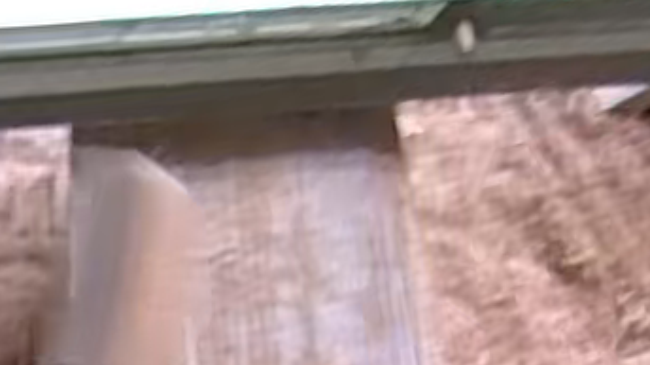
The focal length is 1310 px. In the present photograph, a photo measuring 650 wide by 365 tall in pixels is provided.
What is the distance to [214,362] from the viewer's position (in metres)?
0.705

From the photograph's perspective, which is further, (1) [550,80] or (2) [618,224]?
(2) [618,224]

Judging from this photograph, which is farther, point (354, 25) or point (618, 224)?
point (618, 224)

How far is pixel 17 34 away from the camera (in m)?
0.754

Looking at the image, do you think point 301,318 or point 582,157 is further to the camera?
point 582,157

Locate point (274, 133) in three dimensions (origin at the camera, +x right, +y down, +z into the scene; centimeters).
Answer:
(-3.1, -3.0, 81.1)

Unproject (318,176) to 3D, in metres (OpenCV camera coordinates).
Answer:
(-0.004, -0.003, 0.770)

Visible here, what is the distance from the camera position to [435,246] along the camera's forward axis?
4.912ft

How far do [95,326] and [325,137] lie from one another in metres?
0.360

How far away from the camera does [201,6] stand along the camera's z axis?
775 mm

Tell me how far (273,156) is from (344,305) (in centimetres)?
10.8

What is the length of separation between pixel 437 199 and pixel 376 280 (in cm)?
81.1

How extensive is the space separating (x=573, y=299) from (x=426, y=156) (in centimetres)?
26.4

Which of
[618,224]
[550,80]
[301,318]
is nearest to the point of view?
[301,318]

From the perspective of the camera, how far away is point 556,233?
147.9 centimetres

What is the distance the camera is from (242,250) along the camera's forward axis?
743 millimetres

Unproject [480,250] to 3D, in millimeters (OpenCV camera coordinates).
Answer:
(172, 75, 1480)

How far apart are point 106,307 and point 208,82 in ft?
1.037

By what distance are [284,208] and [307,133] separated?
0.072 meters

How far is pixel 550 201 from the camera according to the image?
4.916 feet

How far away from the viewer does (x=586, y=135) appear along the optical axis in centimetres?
151.1

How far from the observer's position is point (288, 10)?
0.754 metres

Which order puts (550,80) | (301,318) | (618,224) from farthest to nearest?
(618,224), (550,80), (301,318)
